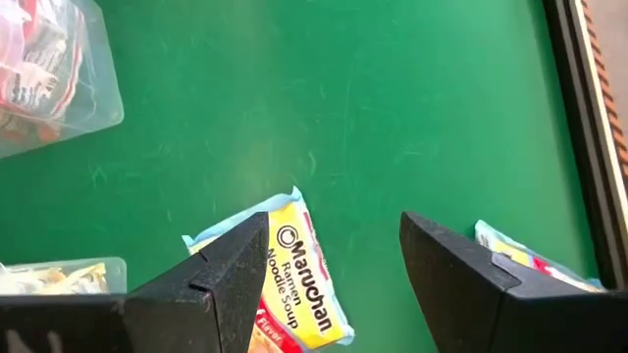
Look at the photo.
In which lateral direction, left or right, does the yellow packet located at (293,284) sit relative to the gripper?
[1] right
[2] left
[2]

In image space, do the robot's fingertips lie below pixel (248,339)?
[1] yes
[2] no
[2]

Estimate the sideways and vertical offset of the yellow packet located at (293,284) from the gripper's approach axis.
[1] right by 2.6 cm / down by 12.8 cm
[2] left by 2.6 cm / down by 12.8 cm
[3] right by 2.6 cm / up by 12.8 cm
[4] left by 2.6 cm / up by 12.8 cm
[2]

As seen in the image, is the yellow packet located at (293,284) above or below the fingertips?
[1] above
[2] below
[2]

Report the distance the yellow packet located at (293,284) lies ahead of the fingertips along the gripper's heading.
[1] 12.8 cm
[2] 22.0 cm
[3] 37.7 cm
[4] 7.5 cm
[1]

